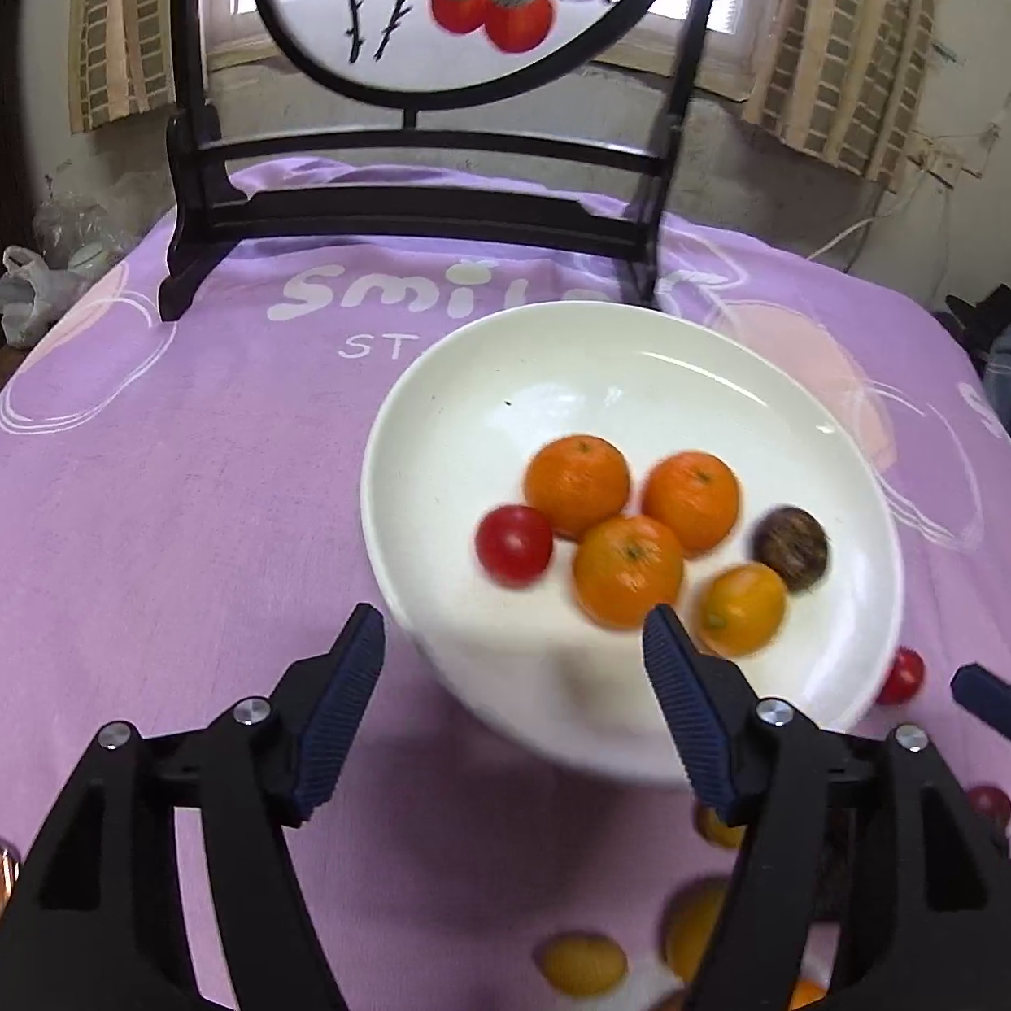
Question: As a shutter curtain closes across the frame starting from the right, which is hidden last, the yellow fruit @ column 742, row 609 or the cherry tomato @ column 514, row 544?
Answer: The cherry tomato

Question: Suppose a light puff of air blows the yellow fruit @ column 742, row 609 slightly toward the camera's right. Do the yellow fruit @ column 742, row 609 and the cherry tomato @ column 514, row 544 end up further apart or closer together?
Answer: Further apart

